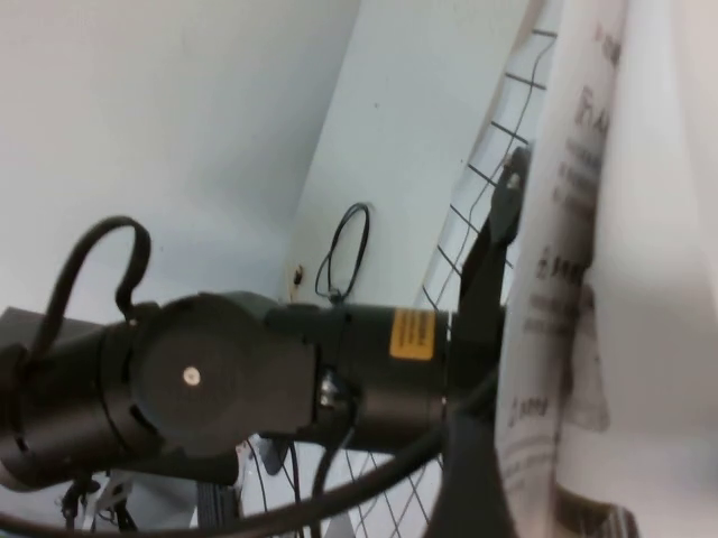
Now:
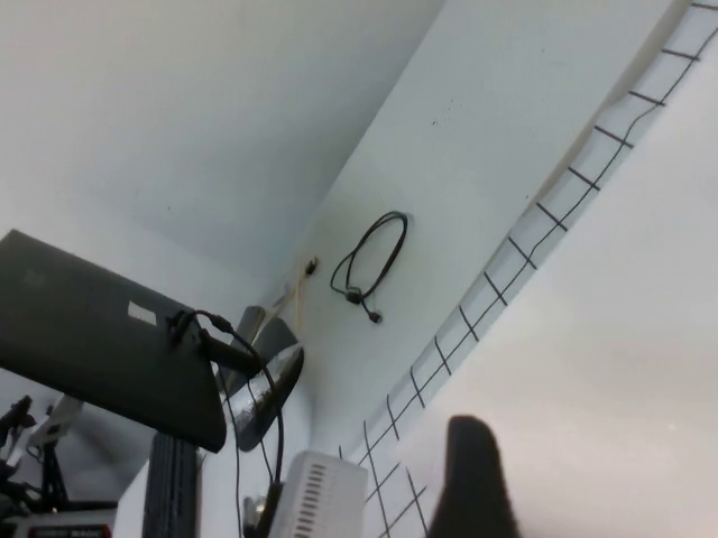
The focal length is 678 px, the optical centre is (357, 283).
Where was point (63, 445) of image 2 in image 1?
[132, 502]
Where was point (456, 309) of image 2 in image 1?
[420, 291]
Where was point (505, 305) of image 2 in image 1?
[459, 275]
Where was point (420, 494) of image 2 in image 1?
[417, 485]
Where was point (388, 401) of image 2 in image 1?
hidden
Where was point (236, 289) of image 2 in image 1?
hidden
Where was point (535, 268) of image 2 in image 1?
[476, 231]
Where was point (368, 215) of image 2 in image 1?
[336, 214]
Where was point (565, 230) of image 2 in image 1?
[495, 185]
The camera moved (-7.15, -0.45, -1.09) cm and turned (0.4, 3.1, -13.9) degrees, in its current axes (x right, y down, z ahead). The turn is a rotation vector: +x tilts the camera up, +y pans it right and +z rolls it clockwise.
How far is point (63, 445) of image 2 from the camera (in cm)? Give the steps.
Match in image 1: (132, 502)
Lens distortion: small
With the camera's turn undone = (132, 502) rotated by (-0.4, -3.1, 13.9) degrees = (42, 446)
Disparity in x = 42 - 63 = -21 px
Pixels from centre = 42 - 357 = -315 px
Depth = (focal length * move right - pixels from centre * move ahead) / disparity = (678 * (-7.15) - (-315) * (-1.09)) / (-21) = (-4847.7 - 343.35) / (-21) = -5191.05 / (-21) = 247.2 cm
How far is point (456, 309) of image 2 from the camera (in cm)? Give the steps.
Match in image 1: (420, 291)
Lens distortion: small
With the camera's turn undone = (420, 291) rotated by (-0.4, -3.1, 13.9) degrees = (379, 306)
Disparity in x = 379 - 456 = -77 px
Pixels from centre = 379 - 357 = 22 px
Depth = (focal length * move right - pixels from centre * move ahead) / disparity = (678 * (-7.15) - 22 * (-1.09)) / (-77) = (-4847.7 - (-23.98)) / (-77) = -4823.72 / (-77) = 62.6 cm
